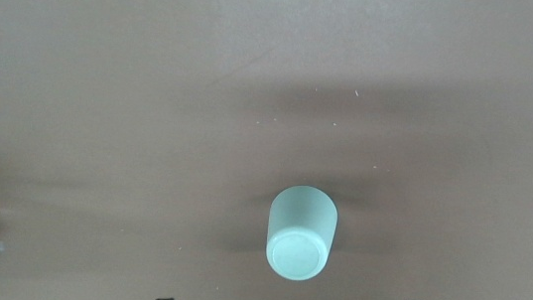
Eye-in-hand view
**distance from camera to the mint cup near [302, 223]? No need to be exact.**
14 inches.

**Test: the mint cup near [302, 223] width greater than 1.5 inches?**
yes

